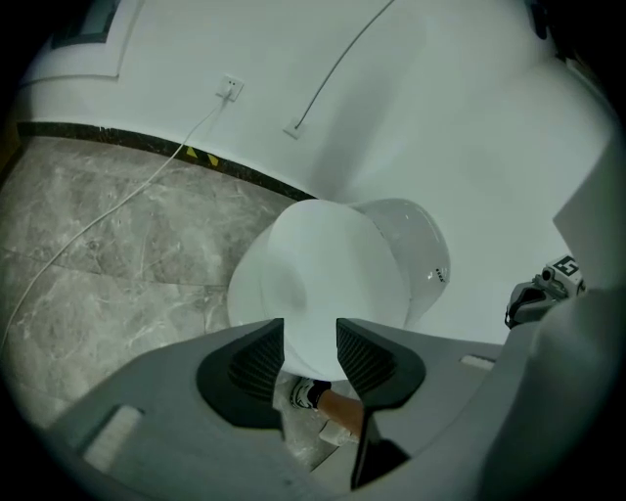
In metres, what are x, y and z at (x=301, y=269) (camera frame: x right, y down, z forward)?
(-0.017, 0.028, 0.201)

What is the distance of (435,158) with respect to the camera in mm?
616

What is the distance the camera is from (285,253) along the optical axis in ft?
0.639

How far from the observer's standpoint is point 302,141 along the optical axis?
667 mm

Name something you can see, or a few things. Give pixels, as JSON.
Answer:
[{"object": "lid", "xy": [323, 285]}, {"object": "wall socket", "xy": [231, 84]}]

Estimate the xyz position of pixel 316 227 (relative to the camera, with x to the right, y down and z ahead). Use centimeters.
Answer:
(0.4, -3.8, 25.5)

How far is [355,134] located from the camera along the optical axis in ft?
2.201

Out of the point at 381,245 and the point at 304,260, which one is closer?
the point at 304,260

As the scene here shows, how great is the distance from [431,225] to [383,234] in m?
0.177

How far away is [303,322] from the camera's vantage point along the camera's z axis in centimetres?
17.1

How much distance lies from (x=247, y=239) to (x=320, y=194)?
2.142 ft

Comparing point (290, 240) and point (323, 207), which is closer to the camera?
point (290, 240)

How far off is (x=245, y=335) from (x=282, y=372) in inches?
23.98

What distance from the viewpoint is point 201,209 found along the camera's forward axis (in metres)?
0.540

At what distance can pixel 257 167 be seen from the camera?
0.737 m

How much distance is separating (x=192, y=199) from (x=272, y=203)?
44.4 cm

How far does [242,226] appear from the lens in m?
0.652
